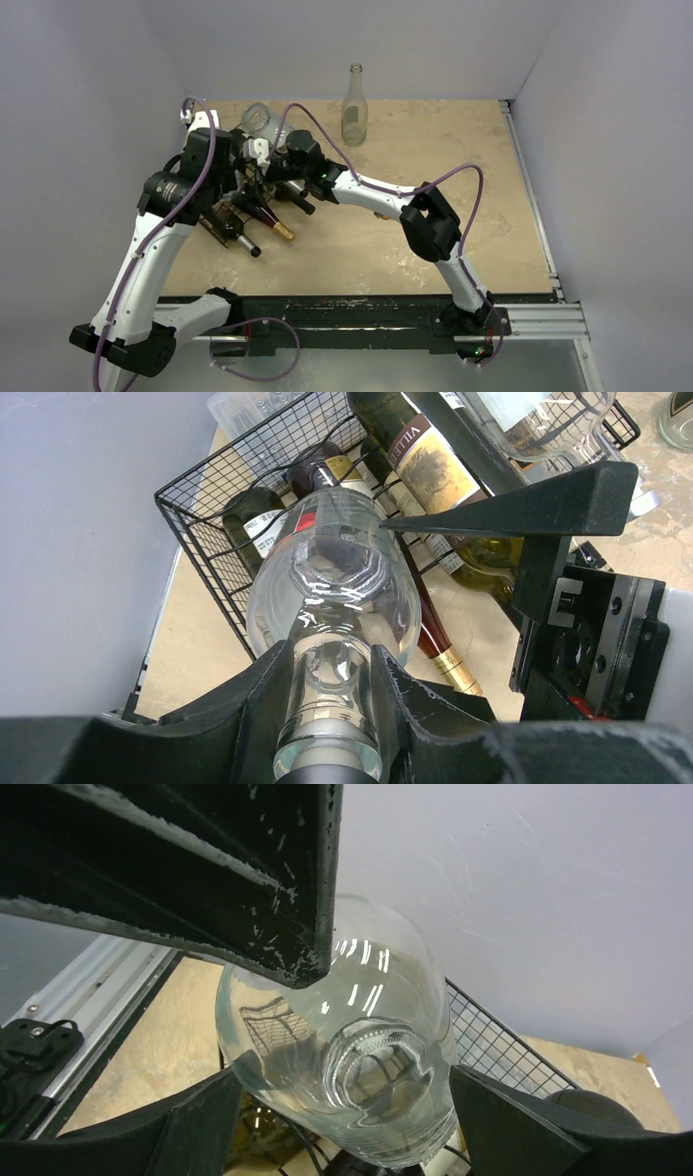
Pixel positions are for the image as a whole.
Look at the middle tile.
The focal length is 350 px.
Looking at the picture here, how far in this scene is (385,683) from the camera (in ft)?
0.32

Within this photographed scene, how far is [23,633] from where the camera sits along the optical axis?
33.4 centimetres

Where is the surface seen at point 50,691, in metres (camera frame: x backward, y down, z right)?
(-0.378, 0.110, -0.327)

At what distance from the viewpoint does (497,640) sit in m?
0.42

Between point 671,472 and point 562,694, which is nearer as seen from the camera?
point 562,694

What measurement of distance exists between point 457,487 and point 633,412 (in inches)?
13.42

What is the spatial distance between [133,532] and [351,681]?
0.41 m

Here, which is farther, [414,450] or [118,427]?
[118,427]

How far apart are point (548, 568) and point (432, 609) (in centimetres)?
23.3

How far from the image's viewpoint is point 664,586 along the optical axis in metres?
0.10

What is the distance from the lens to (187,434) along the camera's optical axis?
46.8 centimetres

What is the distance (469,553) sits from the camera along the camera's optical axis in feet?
0.93

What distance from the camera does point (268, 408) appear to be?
43.7cm

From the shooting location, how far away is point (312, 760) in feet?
0.30

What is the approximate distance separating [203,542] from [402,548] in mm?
223

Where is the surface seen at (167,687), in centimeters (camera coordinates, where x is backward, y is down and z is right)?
(-45.5, 12.8, -23.8)

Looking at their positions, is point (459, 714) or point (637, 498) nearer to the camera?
point (459, 714)
